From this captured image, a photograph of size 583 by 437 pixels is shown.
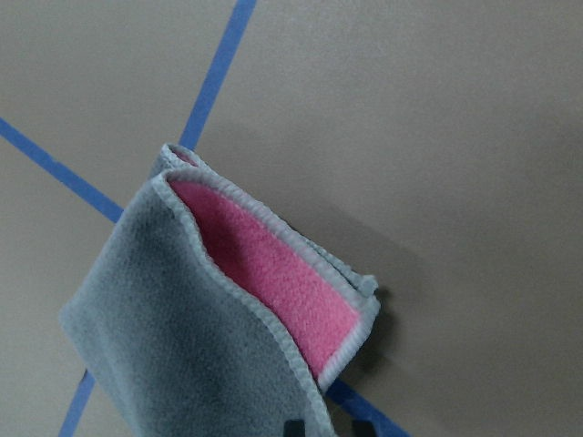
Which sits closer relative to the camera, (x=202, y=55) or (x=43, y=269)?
(x=202, y=55)

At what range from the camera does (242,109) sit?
0.192 m

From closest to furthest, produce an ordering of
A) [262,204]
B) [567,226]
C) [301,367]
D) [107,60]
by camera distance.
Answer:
[567,226], [301,367], [262,204], [107,60]

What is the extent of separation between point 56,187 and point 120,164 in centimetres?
5.5

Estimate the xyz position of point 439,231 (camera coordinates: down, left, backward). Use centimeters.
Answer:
(0.6, -5.5, -15.7)

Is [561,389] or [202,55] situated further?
[202,55]

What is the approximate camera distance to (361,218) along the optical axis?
6.67 inches

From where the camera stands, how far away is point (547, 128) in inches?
5.56

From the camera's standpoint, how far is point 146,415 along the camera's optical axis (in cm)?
18.8

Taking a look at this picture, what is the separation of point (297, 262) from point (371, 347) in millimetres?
45

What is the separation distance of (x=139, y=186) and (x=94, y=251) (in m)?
0.050

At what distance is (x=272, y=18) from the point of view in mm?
184

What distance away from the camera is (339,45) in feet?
0.563

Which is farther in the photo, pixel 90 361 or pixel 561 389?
pixel 90 361

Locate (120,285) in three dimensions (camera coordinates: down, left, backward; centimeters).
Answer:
(3.0, 7.6, -18.7)

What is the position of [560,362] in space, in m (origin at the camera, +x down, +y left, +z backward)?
(0.049, -0.091, -0.141)

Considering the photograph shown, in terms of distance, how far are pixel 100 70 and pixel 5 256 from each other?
14.0cm

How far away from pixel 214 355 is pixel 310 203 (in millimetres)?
77

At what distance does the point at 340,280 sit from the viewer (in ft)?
0.521

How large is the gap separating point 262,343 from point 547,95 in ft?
0.453

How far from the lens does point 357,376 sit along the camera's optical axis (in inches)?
6.74

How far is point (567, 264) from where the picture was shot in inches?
5.51

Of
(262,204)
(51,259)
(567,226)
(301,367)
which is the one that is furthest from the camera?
(51,259)
